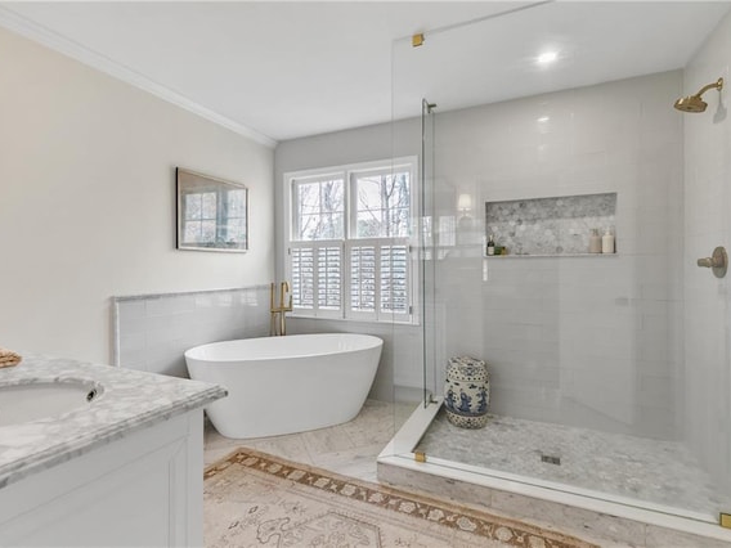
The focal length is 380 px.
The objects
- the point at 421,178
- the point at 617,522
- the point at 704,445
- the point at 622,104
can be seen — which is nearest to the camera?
the point at 617,522

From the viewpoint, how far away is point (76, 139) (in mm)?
2196

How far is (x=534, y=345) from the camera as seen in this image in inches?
105

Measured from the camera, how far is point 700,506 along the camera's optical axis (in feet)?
5.73

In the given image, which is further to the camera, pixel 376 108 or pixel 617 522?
pixel 376 108

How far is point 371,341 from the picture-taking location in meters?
3.33

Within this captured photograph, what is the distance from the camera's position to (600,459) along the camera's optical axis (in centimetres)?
220

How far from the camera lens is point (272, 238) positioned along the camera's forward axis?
3860 millimetres

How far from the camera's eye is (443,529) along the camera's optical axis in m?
1.75

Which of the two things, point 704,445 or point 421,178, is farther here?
point 421,178

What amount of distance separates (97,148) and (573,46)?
2914 mm

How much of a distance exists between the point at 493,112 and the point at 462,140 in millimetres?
278

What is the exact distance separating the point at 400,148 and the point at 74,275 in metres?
2.53

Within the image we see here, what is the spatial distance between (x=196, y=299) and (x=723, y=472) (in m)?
3.33

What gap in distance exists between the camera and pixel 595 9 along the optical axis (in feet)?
6.63

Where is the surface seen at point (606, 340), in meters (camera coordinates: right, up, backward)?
(1.54, -0.42, -2.49)

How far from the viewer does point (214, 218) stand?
3140 mm

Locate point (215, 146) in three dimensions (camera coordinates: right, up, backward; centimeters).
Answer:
(-125, 106, -316)

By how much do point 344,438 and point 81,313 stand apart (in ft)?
6.01

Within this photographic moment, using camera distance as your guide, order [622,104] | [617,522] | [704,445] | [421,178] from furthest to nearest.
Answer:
1. [421,178]
2. [622,104]
3. [704,445]
4. [617,522]

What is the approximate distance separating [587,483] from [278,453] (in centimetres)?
176

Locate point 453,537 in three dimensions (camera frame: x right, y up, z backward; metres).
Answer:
(0.39, -1.16, -1.70)

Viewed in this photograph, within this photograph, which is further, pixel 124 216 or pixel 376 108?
pixel 376 108
